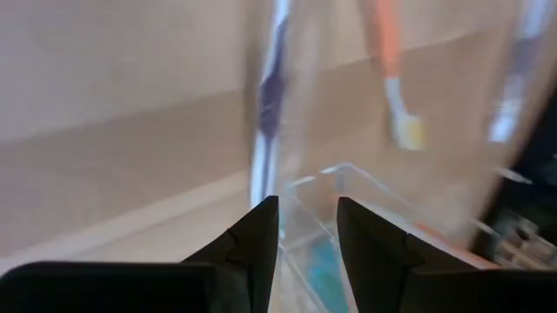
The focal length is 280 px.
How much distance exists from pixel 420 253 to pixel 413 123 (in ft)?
0.591

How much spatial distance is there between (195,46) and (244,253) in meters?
0.087

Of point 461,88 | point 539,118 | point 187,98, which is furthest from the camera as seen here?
point 539,118

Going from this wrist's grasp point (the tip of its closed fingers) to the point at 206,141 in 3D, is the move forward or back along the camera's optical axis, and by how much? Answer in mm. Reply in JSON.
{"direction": "forward", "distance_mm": 26}

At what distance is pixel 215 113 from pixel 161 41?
0.122ft

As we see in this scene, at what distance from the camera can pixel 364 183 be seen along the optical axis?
0.737 feet

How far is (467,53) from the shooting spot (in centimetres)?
21.4

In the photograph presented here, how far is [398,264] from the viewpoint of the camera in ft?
0.199

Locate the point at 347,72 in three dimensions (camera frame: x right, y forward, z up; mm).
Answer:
(38, 160, 50)

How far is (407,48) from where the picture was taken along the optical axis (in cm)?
17.7

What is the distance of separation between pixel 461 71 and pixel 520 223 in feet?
1.110

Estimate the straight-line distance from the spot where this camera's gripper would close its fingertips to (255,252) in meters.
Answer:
0.049

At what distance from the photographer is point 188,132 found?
0.422ft

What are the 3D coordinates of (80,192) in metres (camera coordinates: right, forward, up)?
(-0.084, 0.116, -0.014)

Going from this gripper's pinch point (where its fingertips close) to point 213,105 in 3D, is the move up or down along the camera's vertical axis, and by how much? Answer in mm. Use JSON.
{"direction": "up", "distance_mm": 44}

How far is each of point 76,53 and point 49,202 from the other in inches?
2.39

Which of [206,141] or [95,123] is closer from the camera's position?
[95,123]

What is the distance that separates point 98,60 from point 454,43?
21.9 centimetres

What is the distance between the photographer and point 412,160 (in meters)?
0.248

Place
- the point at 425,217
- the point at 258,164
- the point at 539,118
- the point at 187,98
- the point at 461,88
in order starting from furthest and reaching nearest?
the point at 539,118 > the point at 425,217 > the point at 461,88 > the point at 258,164 > the point at 187,98

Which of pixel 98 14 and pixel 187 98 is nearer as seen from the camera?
pixel 98 14

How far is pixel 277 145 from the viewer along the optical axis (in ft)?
0.523

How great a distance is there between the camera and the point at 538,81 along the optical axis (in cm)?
30.8

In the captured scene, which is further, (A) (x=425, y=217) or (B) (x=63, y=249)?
(A) (x=425, y=217)

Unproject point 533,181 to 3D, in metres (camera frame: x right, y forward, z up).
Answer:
(0.355, 0.392, -0.031)

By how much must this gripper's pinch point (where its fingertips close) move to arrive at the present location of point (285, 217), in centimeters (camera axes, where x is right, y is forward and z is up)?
(-0.7, 8.4, -2.1)

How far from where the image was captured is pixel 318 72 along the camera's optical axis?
0.150 metres
